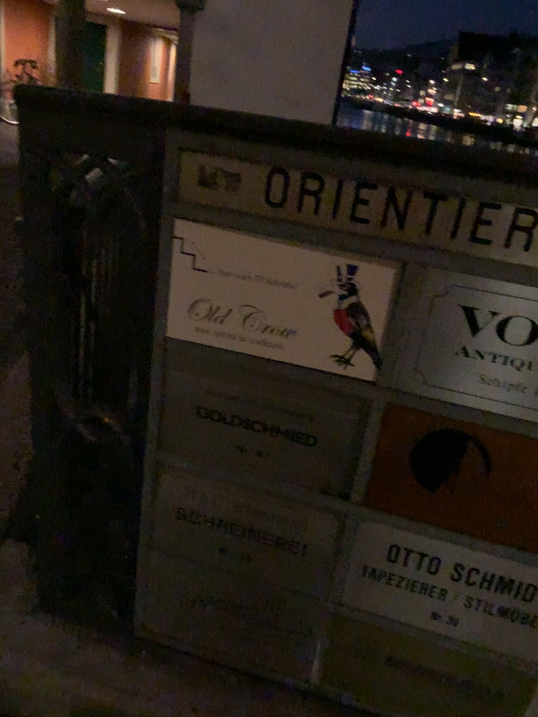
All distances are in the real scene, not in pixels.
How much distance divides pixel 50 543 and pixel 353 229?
0.92 meters

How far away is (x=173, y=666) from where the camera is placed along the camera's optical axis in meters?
1.15

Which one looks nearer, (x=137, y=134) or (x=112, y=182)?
(x=137, y=134)

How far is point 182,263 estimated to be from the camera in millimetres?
855

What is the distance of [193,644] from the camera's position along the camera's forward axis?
1.13m

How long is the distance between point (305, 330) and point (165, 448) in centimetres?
33

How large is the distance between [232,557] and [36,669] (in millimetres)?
474

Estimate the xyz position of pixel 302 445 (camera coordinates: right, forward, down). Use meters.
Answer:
(0.05, 0.93, 0.15)

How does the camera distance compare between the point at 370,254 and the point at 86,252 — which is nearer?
the point at 370,254

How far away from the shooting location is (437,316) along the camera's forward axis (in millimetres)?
782

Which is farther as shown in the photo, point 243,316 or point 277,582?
point 277,582

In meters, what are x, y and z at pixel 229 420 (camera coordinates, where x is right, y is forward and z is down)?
(-0.06, 0.94, 0.11)

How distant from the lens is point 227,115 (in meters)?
0.78

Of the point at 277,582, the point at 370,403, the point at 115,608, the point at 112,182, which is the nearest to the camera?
the point at 370,403

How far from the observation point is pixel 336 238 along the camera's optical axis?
789 mm

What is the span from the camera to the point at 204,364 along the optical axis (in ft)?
2.98

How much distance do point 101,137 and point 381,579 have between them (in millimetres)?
804

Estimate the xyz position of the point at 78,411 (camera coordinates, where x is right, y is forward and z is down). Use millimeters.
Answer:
(-347, 1090, 112)

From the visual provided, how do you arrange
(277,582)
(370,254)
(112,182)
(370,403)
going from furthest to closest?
(277,582)
(112,182)
(370,403)
(370,254)

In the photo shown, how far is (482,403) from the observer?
2.65 feet

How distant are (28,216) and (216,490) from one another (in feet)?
1.75

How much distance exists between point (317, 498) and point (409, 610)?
24 cm

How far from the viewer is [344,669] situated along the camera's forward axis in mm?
1043
